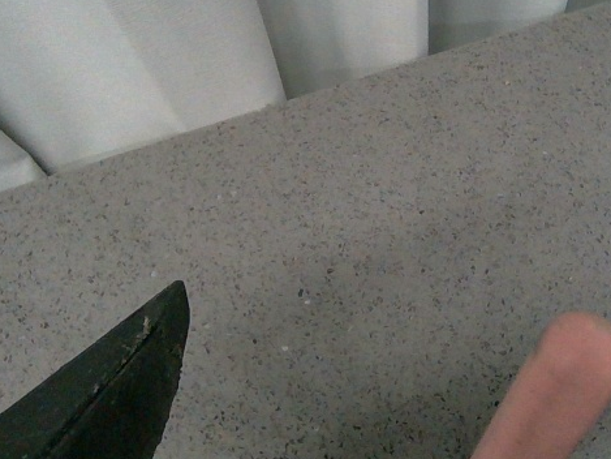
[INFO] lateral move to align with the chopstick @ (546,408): Right 1.2 centimetres.
